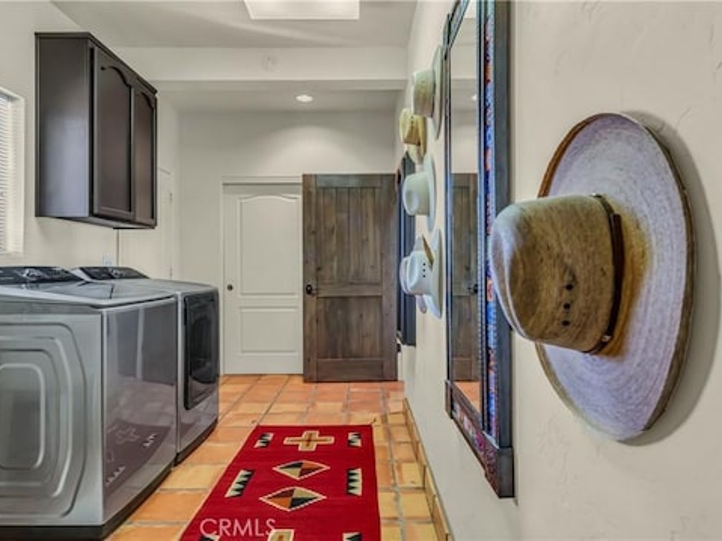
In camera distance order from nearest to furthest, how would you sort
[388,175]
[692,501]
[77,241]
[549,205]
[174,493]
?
[692,501] < [549,205] < [174,493] < [77,241] < [388,175]

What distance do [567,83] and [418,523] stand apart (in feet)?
6.41

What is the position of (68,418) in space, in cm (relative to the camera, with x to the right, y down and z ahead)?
(-115, 58, 212)

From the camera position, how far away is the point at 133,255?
4.26 m

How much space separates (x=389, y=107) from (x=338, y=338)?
2.26 metres

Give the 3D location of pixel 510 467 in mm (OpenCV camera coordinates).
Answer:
(309, 409, 1110)

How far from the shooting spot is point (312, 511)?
2.31 meters

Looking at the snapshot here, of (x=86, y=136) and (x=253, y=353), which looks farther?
(x=253, y=353)

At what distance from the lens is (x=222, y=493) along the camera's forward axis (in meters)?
2.53

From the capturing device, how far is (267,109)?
5.18 m

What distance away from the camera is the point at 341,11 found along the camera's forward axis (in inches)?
124

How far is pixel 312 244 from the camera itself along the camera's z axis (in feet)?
16.8

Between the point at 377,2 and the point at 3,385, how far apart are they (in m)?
2.74

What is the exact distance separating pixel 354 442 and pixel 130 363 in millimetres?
1498

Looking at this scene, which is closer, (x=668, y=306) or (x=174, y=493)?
(x=668, y=306)

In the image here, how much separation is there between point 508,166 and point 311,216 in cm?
410

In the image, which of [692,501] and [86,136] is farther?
[86,136]

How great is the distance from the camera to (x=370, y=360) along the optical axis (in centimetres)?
511

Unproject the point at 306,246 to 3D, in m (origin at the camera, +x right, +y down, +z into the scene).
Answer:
(-0.51, -0.23, 5.10)

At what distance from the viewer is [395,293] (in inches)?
198

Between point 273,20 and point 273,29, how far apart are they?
0.18 meters

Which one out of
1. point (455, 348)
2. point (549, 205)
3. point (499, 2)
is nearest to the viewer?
point (549, 205)

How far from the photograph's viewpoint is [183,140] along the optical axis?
5.36m
